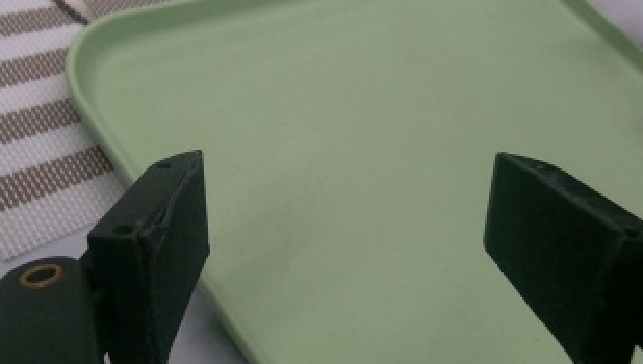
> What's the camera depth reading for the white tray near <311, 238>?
Not in view
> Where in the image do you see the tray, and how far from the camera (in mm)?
<402, 115>, 218 mm
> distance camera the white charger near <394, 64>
Not in this picture
